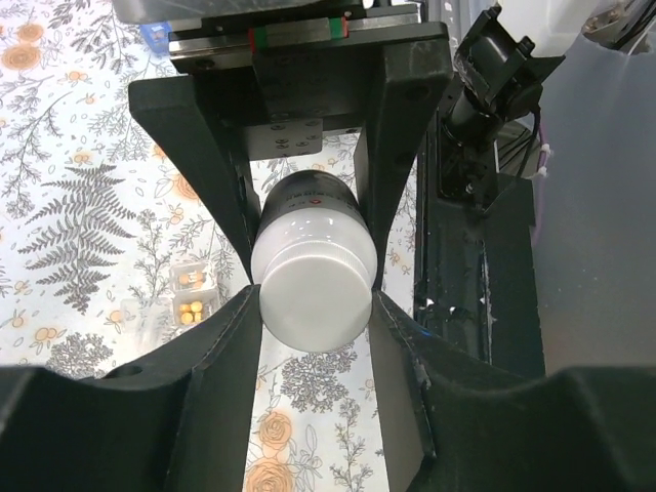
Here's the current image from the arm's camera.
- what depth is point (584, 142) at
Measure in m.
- 0.515 meters.
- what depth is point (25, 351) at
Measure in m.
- 0.331 meters.
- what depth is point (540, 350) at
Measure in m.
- 0.389 meters.
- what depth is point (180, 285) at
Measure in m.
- 0.365 meters.
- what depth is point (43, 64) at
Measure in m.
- 0.454 meters.
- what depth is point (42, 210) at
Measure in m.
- 0.382 meters.
